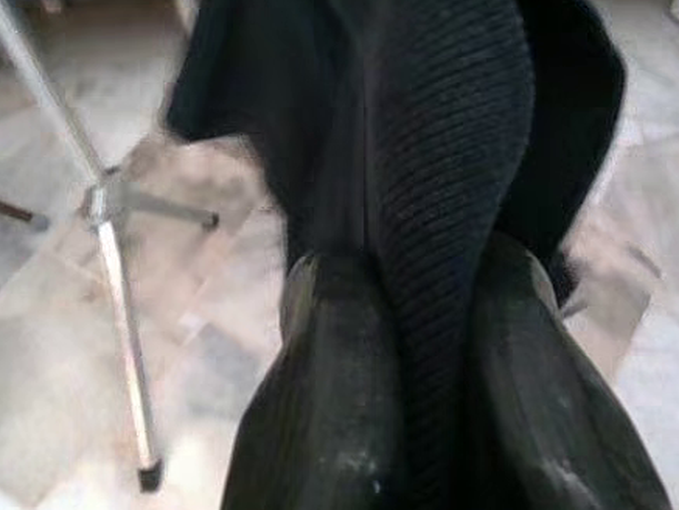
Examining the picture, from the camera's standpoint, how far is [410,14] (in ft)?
0.218

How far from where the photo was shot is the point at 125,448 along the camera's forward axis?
0.836 metres

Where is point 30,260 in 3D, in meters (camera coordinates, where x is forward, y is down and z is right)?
(1.030, 0.008, -0.492)

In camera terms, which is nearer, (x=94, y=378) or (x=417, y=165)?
(x=417, y=165)

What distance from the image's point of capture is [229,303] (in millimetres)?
959

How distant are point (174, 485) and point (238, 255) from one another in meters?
0.357

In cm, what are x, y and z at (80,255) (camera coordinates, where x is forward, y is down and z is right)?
(103.1, 0.0, -41.4)

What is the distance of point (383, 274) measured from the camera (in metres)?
0.070

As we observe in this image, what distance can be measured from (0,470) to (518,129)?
93.3 cm

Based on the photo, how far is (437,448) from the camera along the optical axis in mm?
65

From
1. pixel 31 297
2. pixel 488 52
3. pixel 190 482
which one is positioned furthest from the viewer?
pixel 31 297

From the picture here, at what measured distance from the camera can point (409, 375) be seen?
6.6cm

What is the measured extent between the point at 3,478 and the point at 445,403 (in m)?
0.913

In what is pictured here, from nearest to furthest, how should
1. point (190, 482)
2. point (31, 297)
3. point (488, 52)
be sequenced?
point (488, 52), point (190, 482), point (31, 297)

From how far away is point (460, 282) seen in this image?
0.216 feet

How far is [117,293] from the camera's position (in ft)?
2.402

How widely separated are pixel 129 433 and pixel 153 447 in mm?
74

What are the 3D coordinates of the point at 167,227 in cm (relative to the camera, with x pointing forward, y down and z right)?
(105.8, -4.6, -28.4)

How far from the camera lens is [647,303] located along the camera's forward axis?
3.010 ft

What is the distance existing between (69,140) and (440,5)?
2.146ft

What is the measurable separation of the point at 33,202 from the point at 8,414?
1.291ft

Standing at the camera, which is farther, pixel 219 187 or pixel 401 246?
pixel 219 187

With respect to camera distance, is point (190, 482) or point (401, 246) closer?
point (401, 246)
